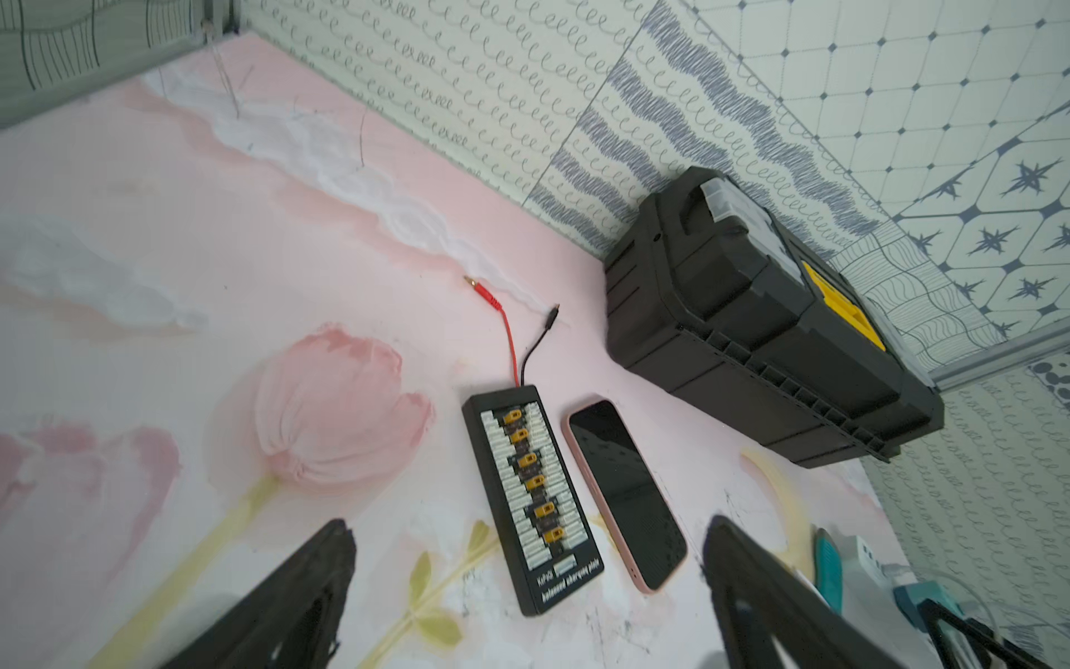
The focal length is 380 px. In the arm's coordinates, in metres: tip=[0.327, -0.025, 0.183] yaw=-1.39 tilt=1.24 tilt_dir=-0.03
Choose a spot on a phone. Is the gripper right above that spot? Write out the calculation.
Phone: pixel (644, 531)
Where the gripper would land: (366, 611)
Gap right in the image ≈ 0.215 m
Gap up in the image ≈ 0.062 m
Image right, in the arm's axes = (cos(yaw), sin(yaw)) = (cos(-1.39), sin(-1.39)) = (0.180, -0.984)
Image up, in the arm's axes = (-sin(yaw), cos(yaw)) = (0.984, 0.180)
Move = gap right * image right + gap up * image up = 0.215 * (0.180, -0.984) + 0.062 * (0.984, 0.180) = (0.100, -0.200) m
Target = tip + move = (0.327, -0.025) + (0.100, -0.200) = (0.427, -0.225) m
Distance to move = sqrt(0.100^2 + (-0.200)^2) = 0.224 m
Lined up (within 0.02 m)? 0.224 >= 0.02, so no
